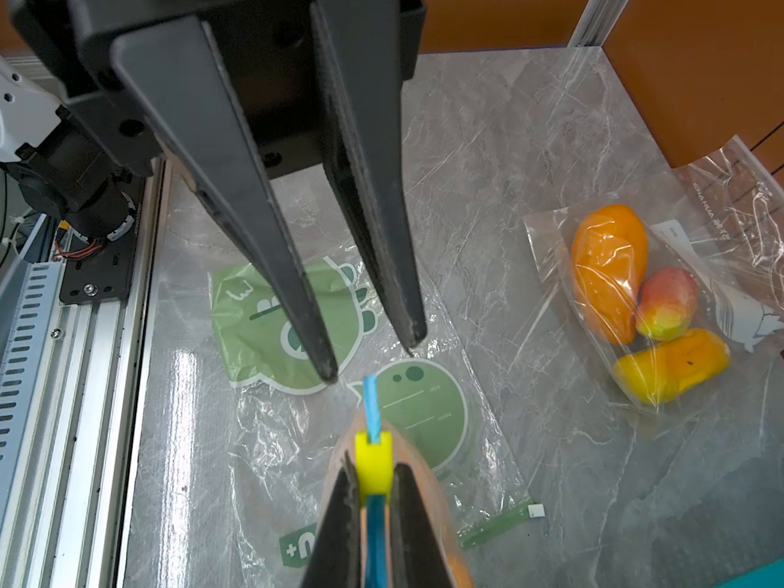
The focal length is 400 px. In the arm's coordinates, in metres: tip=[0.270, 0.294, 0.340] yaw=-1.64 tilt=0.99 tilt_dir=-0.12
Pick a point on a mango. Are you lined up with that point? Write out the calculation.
Mango: pixel (666, 307)
Where the gripper would land if it went straight down: (351, 501)
Offset right in the picture ~ 0.309 m
Offset up in the picture ~ 0.160 m
Picture right, in the arm's axes = (cos(yaw), sin(yaw)) = (cos(-1.64), sin(-1.64)) = (-0.069, -0.998)
Picture up, in the arm's axes = (-sin(yaw), cos(yaw)) = (0.998, -0.069)
Move = offset right * picture right + offset up * picture up = 0.309 * (-0.069, -0.998) + 0.160 * (0.998, -0.069) = (0.138, -0.319) m
Goal = tip + move = (0.270, 0.294) + (0.138, -0.319) = (0.408, -0.025) m
Distance to move = sqrt(0.138**2 + (-0.319)**2) = 0.348 m
Lined up (within 0.02 m)? 0.348 >= 0.02, so no
